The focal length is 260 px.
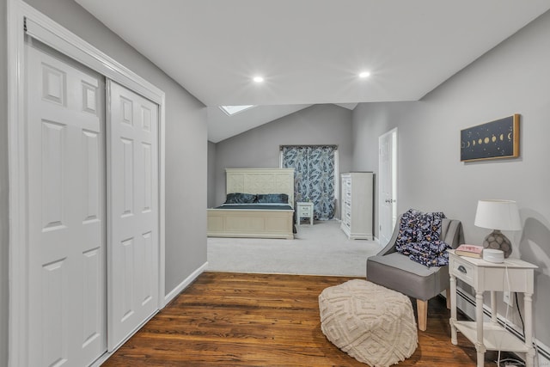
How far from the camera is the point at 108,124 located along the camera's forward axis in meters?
1.77

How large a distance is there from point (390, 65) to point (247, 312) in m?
2.60

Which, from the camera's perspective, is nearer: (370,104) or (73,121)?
(73,121)

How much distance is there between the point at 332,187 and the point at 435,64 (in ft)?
18.3

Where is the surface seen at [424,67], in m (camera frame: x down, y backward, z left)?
(-1.05, -2.36, -1.35)

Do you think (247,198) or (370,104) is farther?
(247,198)

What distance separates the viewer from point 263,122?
748 centimetres

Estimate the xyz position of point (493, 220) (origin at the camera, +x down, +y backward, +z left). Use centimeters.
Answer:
(24, -171, -143)

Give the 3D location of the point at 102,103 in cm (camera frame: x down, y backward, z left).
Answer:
(-54, -175, 116)

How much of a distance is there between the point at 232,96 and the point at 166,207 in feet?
5.03

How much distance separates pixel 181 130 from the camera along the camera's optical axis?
283cm

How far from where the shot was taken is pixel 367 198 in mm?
5332

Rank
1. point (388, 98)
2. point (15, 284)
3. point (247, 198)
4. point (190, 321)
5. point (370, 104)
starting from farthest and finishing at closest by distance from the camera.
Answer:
point (247, 198)
point (370, 104)
point (388, 98)
point (190, 321)
point (15, 284)

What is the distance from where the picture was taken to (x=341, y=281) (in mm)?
3135

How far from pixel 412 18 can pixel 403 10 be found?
0.40ft

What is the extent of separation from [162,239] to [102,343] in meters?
0.87

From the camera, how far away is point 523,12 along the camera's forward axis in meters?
1.61

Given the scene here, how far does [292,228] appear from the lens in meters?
5.60

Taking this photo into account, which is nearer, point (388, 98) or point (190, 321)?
point (190, 321)

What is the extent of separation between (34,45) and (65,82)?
20 cm

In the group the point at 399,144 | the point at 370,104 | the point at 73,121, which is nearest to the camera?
the point at 73,121

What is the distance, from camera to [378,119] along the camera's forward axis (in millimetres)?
4973

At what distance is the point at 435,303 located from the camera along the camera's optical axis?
263 cm
